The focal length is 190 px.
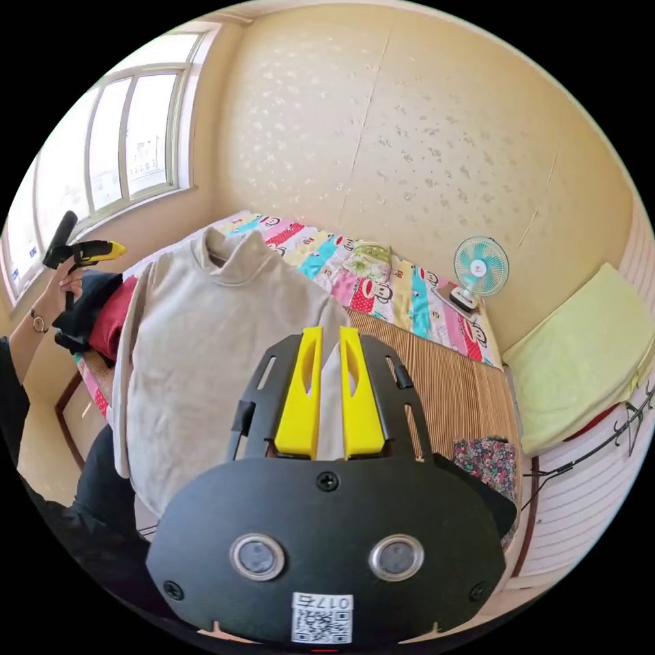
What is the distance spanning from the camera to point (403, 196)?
46.46 inches

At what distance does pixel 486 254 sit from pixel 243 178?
7.052 feet

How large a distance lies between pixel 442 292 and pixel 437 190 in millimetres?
798

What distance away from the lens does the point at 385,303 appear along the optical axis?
108.1cm

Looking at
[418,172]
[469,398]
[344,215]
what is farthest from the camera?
[344,215]

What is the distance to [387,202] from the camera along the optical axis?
124.9 cm

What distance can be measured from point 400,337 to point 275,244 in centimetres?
103.1

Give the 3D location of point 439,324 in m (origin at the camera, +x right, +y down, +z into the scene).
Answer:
(0.697, -0.053, 1.043)

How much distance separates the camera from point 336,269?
1.202 metres

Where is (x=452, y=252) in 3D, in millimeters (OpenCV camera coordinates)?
(1071, -678, 1316)

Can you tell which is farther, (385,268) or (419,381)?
(385,268)

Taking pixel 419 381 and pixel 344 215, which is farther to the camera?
pixel 344 215

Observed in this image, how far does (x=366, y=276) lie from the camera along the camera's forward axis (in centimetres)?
120.8

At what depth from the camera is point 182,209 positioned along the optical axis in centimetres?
130.8

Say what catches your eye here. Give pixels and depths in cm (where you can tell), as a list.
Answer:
- green cushion (580,355)
- white long sleeve (204,355)
- small fan (479,268): 103.2 cm

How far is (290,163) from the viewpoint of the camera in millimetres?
1221

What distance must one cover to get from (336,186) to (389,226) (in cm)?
54.1

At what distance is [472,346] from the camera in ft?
3.161
